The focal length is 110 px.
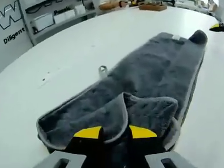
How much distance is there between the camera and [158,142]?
0.08m

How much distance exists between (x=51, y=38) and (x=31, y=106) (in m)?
0.67

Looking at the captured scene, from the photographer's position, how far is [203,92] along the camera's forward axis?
7.22 inches

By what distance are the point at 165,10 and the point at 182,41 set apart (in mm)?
918

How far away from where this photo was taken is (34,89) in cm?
28.9

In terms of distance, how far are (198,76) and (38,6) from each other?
8.929ft

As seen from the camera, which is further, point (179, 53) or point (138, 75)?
point (179, 53)

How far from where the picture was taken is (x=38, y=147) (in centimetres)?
15.8

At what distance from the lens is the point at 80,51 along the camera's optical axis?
40.3cm

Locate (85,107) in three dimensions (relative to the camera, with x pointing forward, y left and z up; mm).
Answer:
(204, 51, -45)

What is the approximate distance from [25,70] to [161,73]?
542mm

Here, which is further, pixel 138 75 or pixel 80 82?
pixel 80 82

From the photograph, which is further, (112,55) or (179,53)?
(112,55)

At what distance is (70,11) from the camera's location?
6.162 feet

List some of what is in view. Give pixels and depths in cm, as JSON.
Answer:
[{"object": "white table", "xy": [49, 67], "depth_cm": 36.4}]

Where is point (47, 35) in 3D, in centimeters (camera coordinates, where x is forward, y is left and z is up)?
(194.1, 140.2, 102.3)

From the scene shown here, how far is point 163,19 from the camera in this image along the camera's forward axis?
24.26 inches

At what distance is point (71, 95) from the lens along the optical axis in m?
0.25
